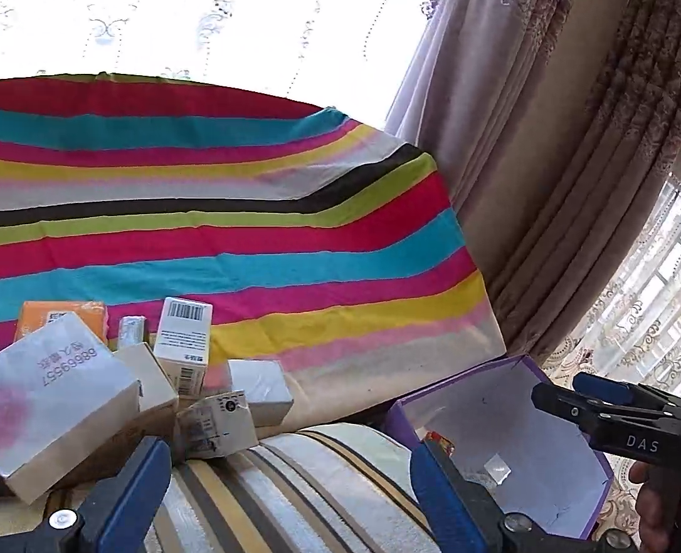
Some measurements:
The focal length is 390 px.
| depth order pixel (395, 461) vs pixel (86, 538) - farther | pixel (395, 461) |
| depth order pixel (80, 356) vs pixel (509, 449) - farther | pixel (509, 449) |
| depth order pixel (527, 206) vs pixel (333, 230) - farther | pixel (527, 206) |
